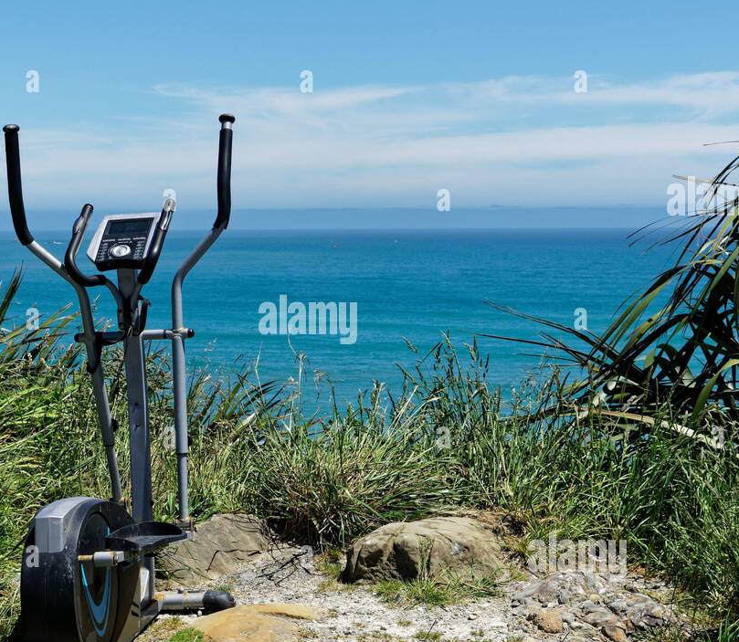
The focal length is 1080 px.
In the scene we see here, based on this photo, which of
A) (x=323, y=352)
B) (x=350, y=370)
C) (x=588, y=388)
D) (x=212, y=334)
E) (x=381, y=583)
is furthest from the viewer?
(x=212, y=334)

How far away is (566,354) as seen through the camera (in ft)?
23.9

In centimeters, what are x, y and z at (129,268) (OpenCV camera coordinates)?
(-101, -22, 449)

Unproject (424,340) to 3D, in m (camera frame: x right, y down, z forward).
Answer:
(2.52, 0.90, 50.10)

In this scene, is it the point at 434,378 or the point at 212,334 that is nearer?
the point at 434,378

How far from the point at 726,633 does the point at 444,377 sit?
310cm

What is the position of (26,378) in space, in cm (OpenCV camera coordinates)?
(-218, 37, 676)

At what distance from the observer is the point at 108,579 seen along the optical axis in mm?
4361

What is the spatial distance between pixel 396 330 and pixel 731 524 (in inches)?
1767

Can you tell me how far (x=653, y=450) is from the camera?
6069 mm

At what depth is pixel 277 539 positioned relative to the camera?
20.4ft

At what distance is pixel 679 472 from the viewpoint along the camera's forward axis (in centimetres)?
604

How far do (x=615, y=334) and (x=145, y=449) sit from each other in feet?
10.4

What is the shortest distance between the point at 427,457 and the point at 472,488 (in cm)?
34

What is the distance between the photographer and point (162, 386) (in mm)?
7402

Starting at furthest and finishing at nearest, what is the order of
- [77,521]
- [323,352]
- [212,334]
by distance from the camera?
[212,334] → [323,352] → [77,521]

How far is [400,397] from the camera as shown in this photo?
6.99 m

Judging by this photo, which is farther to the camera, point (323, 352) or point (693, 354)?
point (323, 352)

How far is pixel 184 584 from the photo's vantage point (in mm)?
5595

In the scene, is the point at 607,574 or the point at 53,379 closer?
the point at 607,574

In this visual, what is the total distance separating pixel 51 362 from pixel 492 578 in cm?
351

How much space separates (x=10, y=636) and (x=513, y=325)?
167 ft

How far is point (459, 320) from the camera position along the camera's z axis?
189 ft
